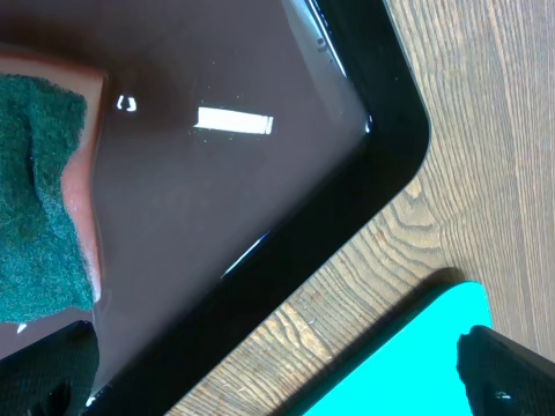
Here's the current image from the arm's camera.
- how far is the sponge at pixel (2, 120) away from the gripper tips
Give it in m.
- 0.101 metres.
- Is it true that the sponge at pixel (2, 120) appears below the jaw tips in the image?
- No.
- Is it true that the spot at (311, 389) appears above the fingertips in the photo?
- No.
